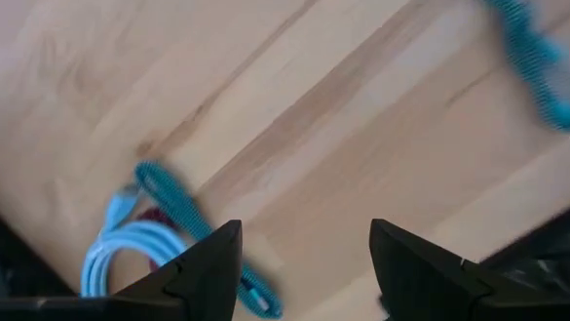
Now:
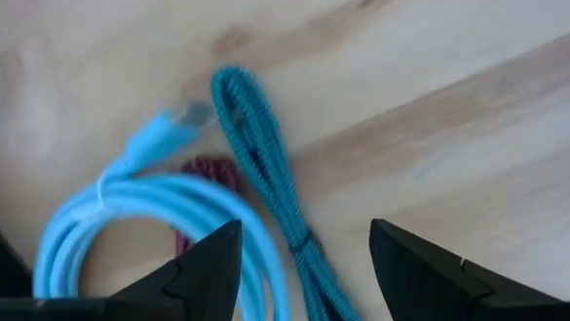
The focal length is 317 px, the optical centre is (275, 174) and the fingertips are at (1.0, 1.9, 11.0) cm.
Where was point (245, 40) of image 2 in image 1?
[150, 145]
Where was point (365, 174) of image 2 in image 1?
[235, 195]
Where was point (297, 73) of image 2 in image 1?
[180, 154]
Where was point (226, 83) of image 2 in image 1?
[139, 173]
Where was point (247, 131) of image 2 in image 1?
[159, 194]
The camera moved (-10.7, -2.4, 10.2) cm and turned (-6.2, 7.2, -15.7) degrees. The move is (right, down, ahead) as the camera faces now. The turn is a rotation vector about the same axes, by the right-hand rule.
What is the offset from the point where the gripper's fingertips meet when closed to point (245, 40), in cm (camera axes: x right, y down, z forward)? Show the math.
In image 1: (150, 145)
Lens distortion: small
Corrected for the turn = (150, 145) rotated by (6.2, -7.2, 15.7) degrees = (117, 66)
Parallax in x = 117 - 245 = -128 px
Pixels from centre = 117 - 275 = -158 px
Depth = (focal length × move right - pixels from centre × move ahead) / parallax = (317 × (-10.7) - (-158) × 10.2) / (-128) = (-3391.9 - (-1611.6)) / (-128) = -1780.3 / (-128) = 13.9 cm
Right of the camera = (x - centre x) × depth / focal length = (245 - 275) × 13.9 / 317 = -1.3 cm
Down from the camera = (y - centre y) × depth / focal length = (40 - 174) × 13.9 / 317 = -5.9 cm
Offset = (right, down, depth) - fingertips = (-1.3, -5.9, 13.9) - (1.0, 1.9, 11.0) = (-2.3, -7.8, 2.9) cm
Is that point where the fingertips would close? no
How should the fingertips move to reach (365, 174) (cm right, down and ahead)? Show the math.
In image 1: (235, 195)
Lens distortion: small
Corrected for the turn = (235, 195) rotated by (6.2, -7.2, 15.7) degrees = (194, 144)
Parallax in x = 194 - 365 = -171 px
Pixels from centre = 194 - 275 = -81 px
Depth = (focal length × move right - pixels from centre × move ahead) / parallax = (317 × (-10.7) - (-81) × 10.2) / (-171) = (-3391.9 - (-826.2)) / (-171) = -2565.7 / (-171) = 15.0 cm
Right of the camera = (x - centre x) × depth / focal length = (365 - 275) × 15.0 / 317 = 4.3 cm
Down from the camera = (y - centre y) × depth / focal length = (174 - 174) × 15.0 / 317 = 0.0 cm
Offset = (right, down, depth) - fingertips = (4.3, 0.0, 15.0) - (1.0, 1.9, 11.0) = (3.3, -1.9, 4.0) cm
Is that point where the fingertips would close? no
